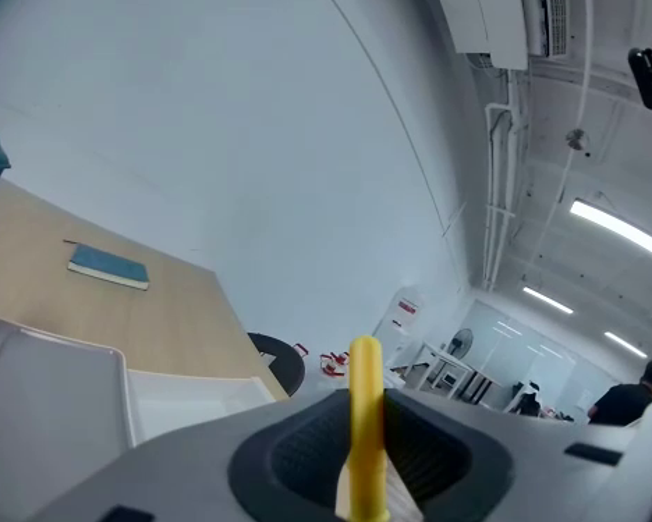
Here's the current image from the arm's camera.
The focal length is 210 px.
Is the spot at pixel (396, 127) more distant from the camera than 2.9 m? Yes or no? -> No.
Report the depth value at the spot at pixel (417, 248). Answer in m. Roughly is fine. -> 2.1 m.
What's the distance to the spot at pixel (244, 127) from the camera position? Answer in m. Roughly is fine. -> 0.8 m.
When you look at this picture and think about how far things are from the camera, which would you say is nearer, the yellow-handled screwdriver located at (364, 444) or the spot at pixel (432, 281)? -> The yellow-handled screwdriver located at (364, 444).
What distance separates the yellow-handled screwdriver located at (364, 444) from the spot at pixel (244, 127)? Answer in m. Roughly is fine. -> 1.0 m.
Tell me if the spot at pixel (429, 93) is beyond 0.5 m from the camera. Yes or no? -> Yes.
